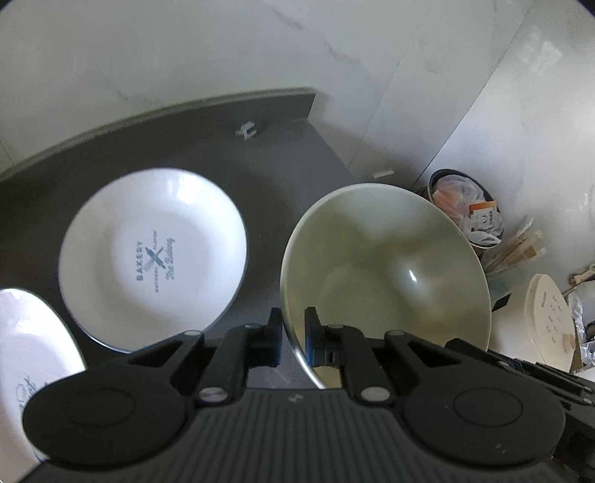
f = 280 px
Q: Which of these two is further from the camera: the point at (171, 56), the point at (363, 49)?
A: Comparing how far the point at (171, 56) and the point at (363, 49) are from the camera, the farther is the point at (363, 49).
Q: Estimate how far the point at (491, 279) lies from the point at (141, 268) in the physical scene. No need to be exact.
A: The point at (491, 279) lies at a distance from the point at (141, 268) of about 77 centimeters.
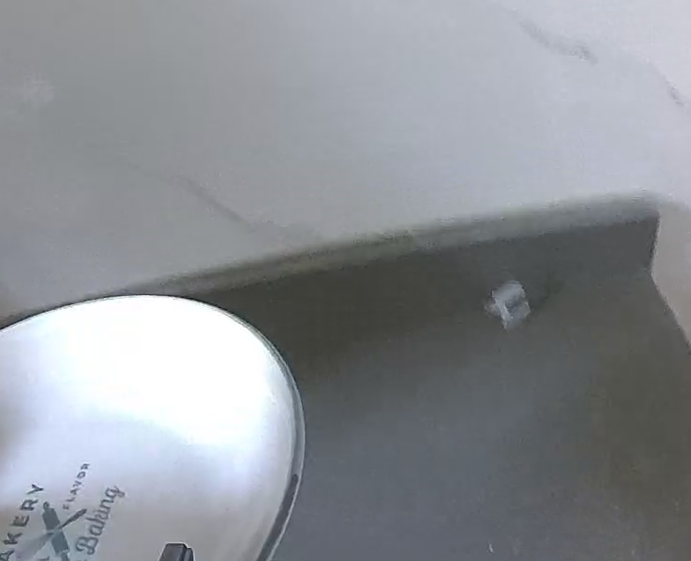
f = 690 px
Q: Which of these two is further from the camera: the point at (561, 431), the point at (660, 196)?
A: Comparing how far the point at (561, 431) and the point at (660, 196) are from the camera, the farther is the point at (660, 196).
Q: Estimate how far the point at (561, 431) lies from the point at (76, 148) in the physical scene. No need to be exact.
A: The point at (561, 431) lies at a distance from the point at (76, 148) of about 30 centimeters.
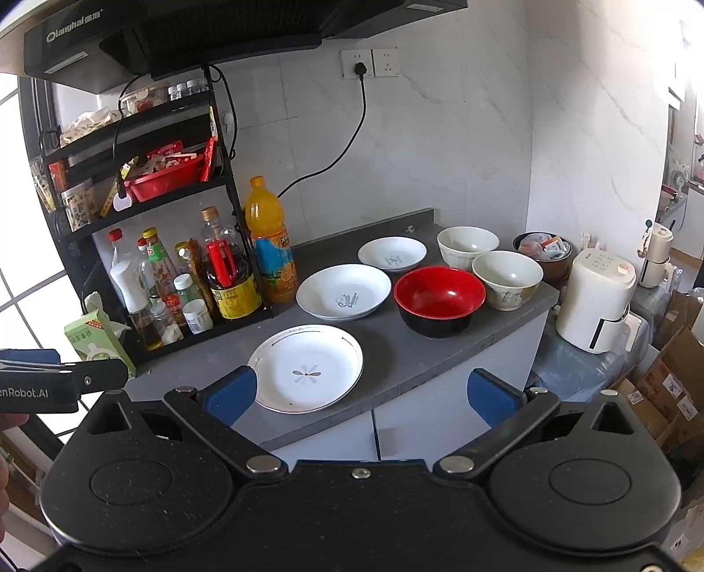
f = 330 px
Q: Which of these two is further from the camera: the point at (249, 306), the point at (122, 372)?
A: Comparing how far the point at (249, 306) and the point at (122, 372) are from the camera, the farther is the point at (249, 306).
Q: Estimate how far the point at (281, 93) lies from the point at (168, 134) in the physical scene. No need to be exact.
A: The point at (281, 93) lies at a distance from the point at (168, 134) of about 30 centimeters.
